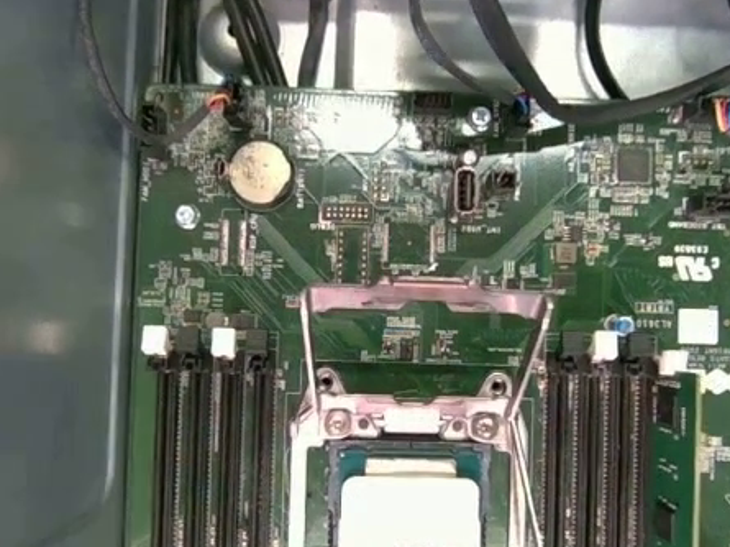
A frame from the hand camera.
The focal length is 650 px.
[request] Find the distance between pixel column 246, row 421 and the camera. (Unit: cm) A rough figure will do. Leave out the unit.
[reply] 21
[request] Find the distance between pixel column 427, row 40 and the camera. (Unit: cm) A rough figure will do. Leave out the unit.
[reply] 22
[request] Find the distance between the cpu at pixel column 401, row 516 and the camera. (Unit: cm) A rough figure will do. Leave out the unit.
[reply] 20
[request] Find the distance between pixel column 337, row 76 and the camera. (Unit: cm) A rough figure will do. Leave out the unit.
[reply] 23
[request] Find the distance between pixel column 50, row 155 and the camera. (Unit: cm) A rough figure will do. Leave out the unit.
[reply] 16
[request] Find the distance between pixel column 233, row 483 and the camera. (Unit: cm) A rough figure will do. Leave out the unit.
[reply] 20
